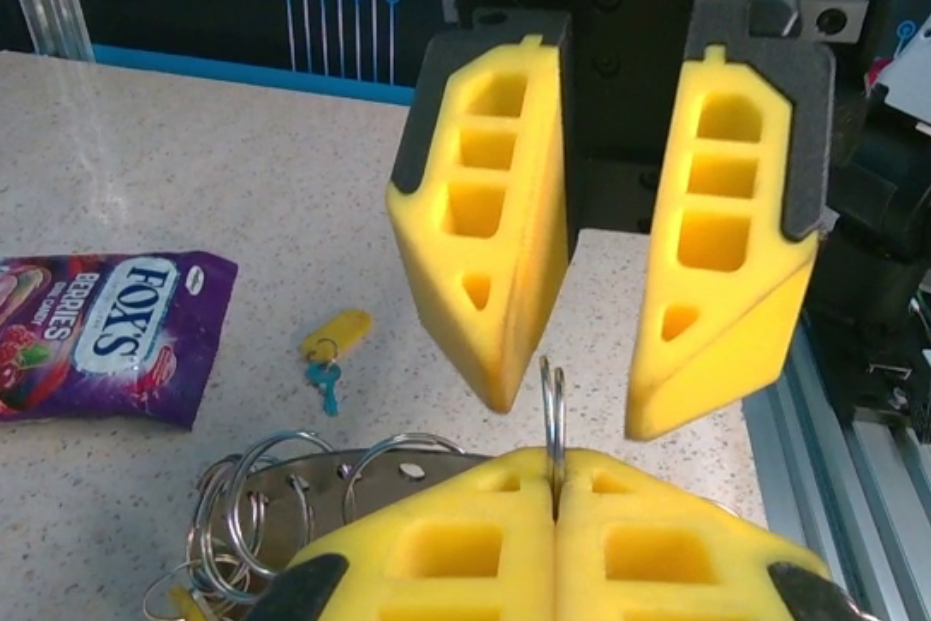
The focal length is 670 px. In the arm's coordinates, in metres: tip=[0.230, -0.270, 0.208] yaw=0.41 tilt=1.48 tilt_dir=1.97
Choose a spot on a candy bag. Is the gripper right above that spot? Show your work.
Candy bag: at (106, 324)
Going straight down, the gripper lands: below the image
Error right in the image ≈ -0.216 m
Error up in the image ≈ 0.200 m
Image right, in the arm's axes = (cos(yaw), sin(yaw)) = (cos(0.41), sin(0.41)) = (0.917, 0.399)
Image up, in the arm's axes = (-sin(yaw), cos(yaw)) = (-0.399, 0.917)
Move = error right × image right + error up × image up = -0.216 × (0.917, 0.399) + 0.200 × (-0.399, 0.917) = (-0.278, 0.097) m
New position = tip + move = (0.230, -0.270) + (-0.278, 0.097) = (-0.048, -0.173) m
Distance to move = √((-0.278)² + 0.097²) = 0.294 m
Lined up (within 0.02 m)? 0.294 ≥ 0.02, so no
